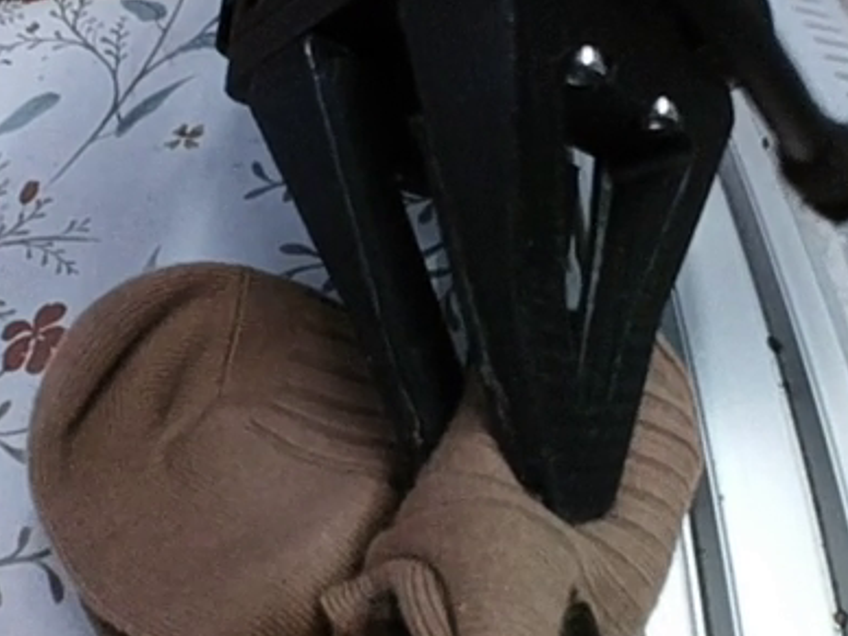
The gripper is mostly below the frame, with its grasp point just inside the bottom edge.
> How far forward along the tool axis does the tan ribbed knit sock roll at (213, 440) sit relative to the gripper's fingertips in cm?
3.1 cm
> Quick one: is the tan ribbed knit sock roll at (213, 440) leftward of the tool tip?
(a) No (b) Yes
b
